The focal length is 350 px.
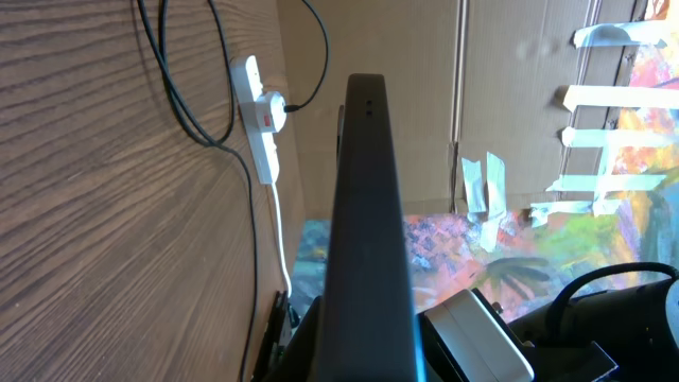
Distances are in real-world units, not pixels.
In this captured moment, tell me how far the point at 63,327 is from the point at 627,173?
4.353ft

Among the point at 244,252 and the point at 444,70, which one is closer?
the point at 244,252

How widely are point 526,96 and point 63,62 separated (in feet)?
3.247

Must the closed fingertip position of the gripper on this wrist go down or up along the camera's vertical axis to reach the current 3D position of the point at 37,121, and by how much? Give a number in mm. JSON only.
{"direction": "up", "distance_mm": 72}

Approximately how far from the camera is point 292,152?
0.885m

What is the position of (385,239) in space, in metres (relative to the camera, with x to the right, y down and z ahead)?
(0.009, 0.010, 0.071)

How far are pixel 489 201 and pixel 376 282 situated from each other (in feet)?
3.570

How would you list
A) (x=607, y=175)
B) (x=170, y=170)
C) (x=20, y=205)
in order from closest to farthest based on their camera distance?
1. (x=20, y=205)
2. (x=170, y=170)
3. (x=607, y=175)

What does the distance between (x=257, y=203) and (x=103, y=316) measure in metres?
0.347

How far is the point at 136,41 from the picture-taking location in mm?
272

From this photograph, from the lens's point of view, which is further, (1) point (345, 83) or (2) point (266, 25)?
(1) point (345, 83)

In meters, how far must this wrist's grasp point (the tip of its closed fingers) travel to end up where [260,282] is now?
0.491

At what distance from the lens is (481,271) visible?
46.44 inches

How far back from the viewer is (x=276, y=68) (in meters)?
0.763

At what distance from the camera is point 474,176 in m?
1.017

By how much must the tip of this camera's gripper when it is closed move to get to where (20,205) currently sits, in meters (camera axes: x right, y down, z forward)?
(-0.160, -0.027, 0.077)

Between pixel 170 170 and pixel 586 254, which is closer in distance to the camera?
pixel 170 170

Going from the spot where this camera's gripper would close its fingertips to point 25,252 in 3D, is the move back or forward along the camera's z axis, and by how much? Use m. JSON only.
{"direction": "forward", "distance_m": 0.078}

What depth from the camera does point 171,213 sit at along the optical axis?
309 mm

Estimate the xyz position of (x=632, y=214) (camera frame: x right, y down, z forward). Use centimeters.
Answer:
(93.8, 7.4, 109.4)

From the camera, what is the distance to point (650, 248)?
1149 mm

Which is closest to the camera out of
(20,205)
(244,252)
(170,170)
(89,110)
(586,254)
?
(20,205)

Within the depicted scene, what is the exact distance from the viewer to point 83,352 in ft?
0.671

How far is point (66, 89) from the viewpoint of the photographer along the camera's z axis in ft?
0.665

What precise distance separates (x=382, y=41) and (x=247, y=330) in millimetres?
715

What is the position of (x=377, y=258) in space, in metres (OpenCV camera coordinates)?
(0.007, 0.013, 0.068)

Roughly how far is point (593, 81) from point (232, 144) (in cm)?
95.0
